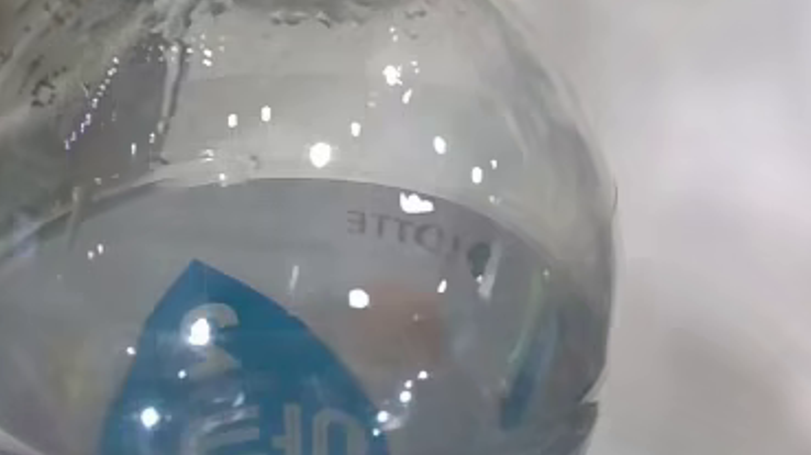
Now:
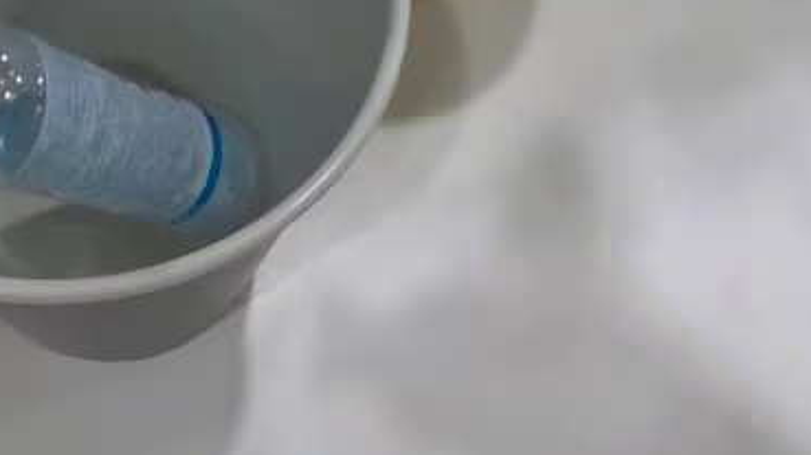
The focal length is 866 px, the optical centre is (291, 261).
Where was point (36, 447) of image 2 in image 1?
out of view
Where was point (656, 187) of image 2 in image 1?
[621, 88]
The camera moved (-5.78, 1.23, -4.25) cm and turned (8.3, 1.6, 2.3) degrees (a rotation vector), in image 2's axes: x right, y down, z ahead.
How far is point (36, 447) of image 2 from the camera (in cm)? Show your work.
Same point in image 1: out of view, so can't triangulate
Estimated depth ≈ 42.5 cm
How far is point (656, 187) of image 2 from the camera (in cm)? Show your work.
Same point in image 1: (621, 88)
Lens distortion: small
Corrected for the turn = (621, 88) rotated by (-8.3, -1.6, -2.3) degrees = (583, 205)
Disparity in x = 583 - 656 = -73 px
Pixels from centre = 583 - 291 = 292 px
Depth = (focal length · move right - pixels from centre · move ahead) / disparity = (866 · (-5.78) - 292 · (-4.25)) / (-73) = (-5005.48 - (-1241)) / (-73) = -3764.48 / (-73) = 51.6 cm
